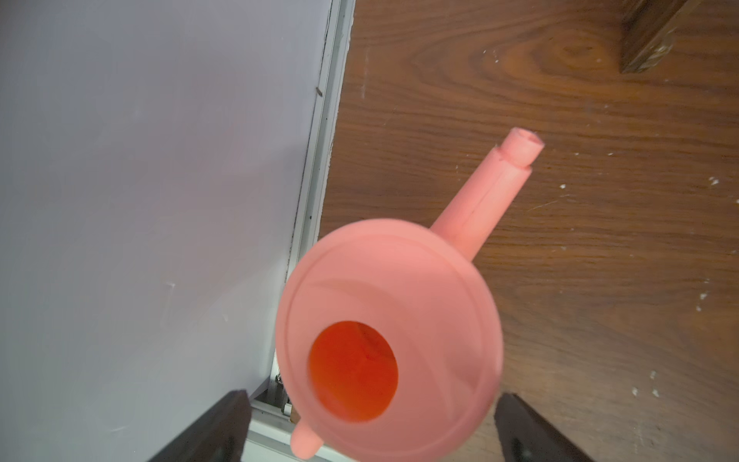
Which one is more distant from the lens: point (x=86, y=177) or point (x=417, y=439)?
Point (x=86, y=177)

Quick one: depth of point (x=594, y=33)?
210 millimeters

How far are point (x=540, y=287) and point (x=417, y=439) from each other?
161 millimeters

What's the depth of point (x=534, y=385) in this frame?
193 millimeters

